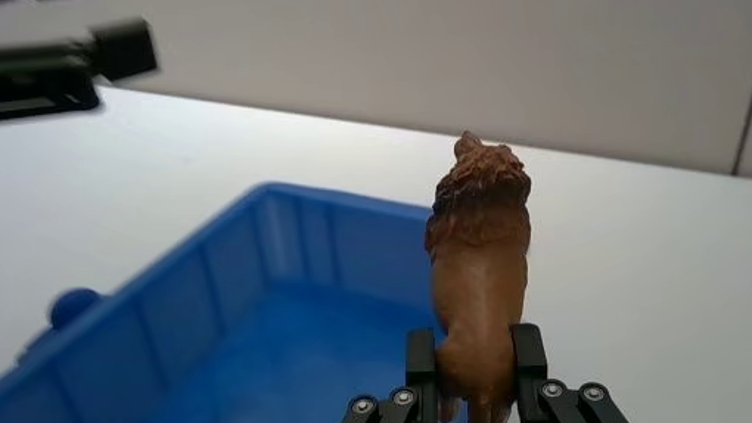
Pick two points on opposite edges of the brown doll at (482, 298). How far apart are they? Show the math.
Actual size ≈ 2.6 cm
Edge pixels: (434, 298), (524, 298)
Apparent size = 524 − 434 = 90 px
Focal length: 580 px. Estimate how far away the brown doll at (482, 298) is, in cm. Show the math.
Depth = focal length × actual size / apparent size = 580 × 2.6 / 90 = 16.8 cm
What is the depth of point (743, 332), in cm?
36.5
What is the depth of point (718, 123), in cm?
52.6
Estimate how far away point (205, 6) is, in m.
0.63
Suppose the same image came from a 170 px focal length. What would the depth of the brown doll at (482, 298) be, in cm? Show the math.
Depth = focal length × actual size / apparent size = 170 × 2.6 / 90 = 4.9 cm
